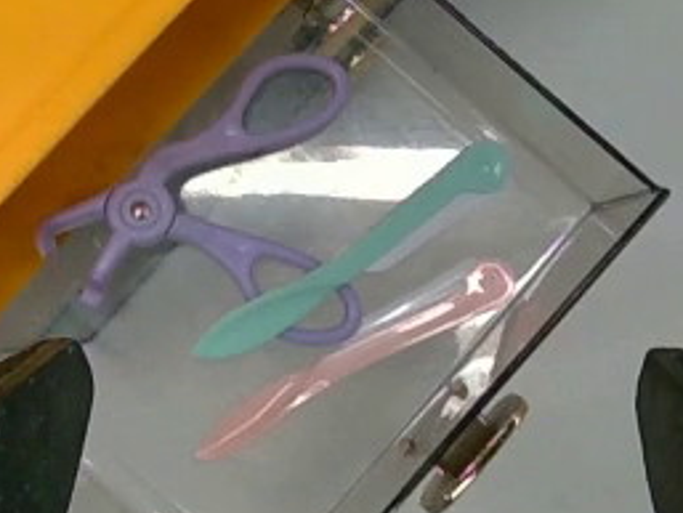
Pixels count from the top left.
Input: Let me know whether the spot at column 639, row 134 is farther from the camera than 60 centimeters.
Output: No
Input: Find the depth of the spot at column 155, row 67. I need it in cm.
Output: 29.5 centimeters
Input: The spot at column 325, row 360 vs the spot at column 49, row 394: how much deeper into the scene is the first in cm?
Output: 16.4 centimeters
